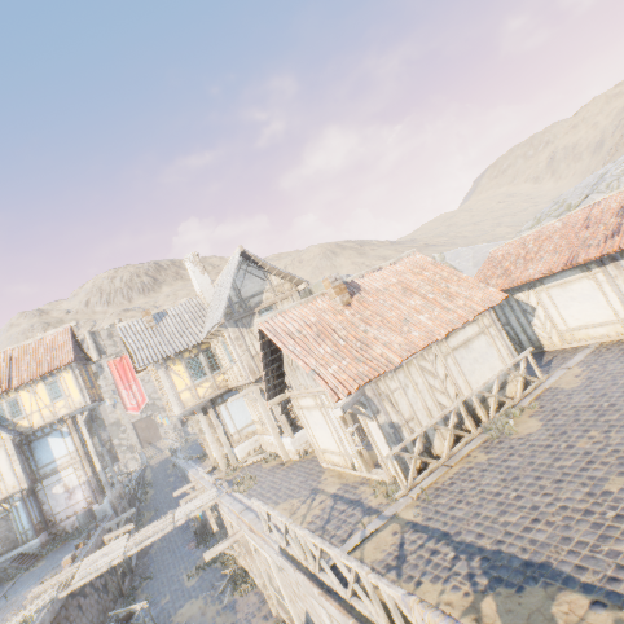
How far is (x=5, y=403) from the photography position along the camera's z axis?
26.1 metres

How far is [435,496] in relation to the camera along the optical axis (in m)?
10.8

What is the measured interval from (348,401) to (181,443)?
126 feet

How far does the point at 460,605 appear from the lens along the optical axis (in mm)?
7297

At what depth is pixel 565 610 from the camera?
637cm

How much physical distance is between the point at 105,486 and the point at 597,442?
27636 mm

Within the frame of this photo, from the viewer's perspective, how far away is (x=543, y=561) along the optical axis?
7372 mm

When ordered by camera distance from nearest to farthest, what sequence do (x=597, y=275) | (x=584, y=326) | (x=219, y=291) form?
(x=597, y=275)
(x=584, y=326)
(x=219, y=291)

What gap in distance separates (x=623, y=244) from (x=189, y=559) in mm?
24631

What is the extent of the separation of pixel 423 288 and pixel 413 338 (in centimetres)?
291

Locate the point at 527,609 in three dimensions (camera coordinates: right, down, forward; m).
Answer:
(3.10, 4.28, 6.66)

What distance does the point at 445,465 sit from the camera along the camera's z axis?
11998mm

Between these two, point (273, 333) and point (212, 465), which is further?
point (212, 465)

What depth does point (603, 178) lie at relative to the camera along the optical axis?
88.5 feet

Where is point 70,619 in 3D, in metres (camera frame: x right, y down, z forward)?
(-9.70, 12.18, 17.22)

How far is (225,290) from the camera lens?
19573 millimetres

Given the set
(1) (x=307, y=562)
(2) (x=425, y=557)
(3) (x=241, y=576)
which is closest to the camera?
(2) (x=425, y=557)

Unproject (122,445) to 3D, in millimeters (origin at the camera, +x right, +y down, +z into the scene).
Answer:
(-26748, 18585, 58576)

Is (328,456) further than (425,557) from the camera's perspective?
Yes

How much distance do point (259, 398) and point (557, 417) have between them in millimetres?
12300

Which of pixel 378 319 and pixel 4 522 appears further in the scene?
pixel 4 522

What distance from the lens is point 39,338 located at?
28.8 m

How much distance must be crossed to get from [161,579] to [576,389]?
22.0 metres
